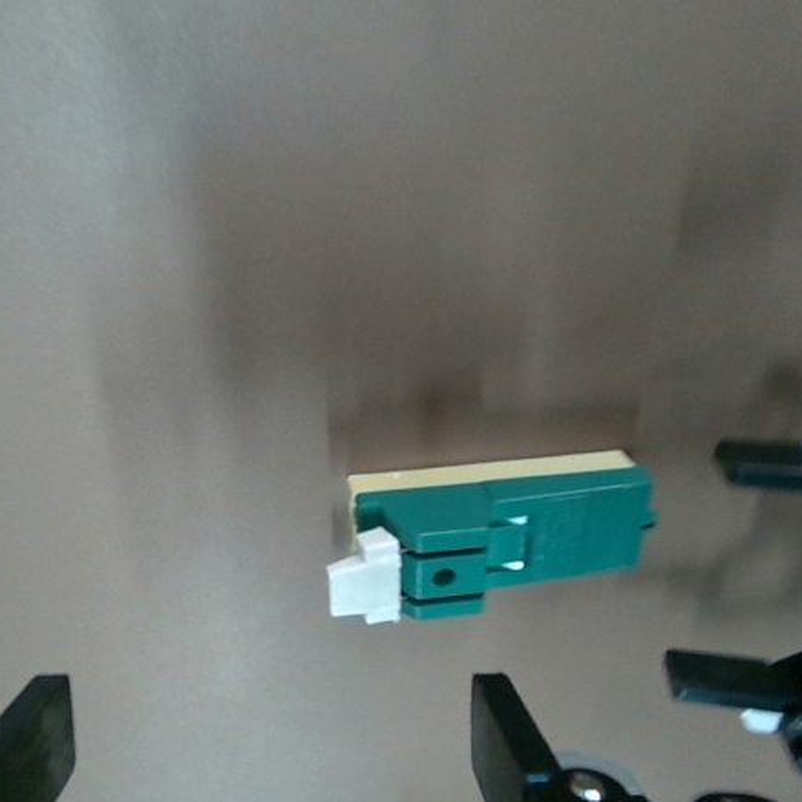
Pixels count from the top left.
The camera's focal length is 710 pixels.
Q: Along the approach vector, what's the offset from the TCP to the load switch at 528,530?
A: around 11.5 cm
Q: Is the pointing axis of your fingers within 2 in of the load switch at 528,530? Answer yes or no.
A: no
